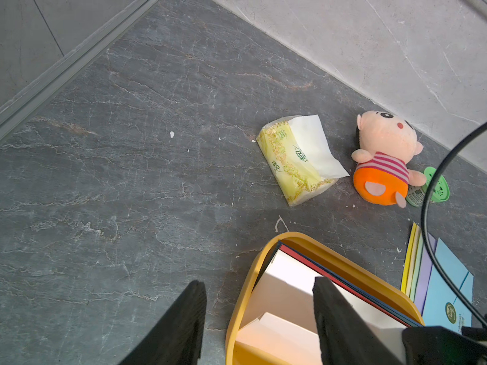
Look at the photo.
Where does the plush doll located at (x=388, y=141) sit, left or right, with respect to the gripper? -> Right, I think.
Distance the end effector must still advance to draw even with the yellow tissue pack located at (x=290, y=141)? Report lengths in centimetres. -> 25.2 centimetres or so.
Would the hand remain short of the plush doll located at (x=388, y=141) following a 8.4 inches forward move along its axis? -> Yes.
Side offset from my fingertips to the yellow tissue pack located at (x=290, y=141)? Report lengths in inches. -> It's 1.9 inches right.
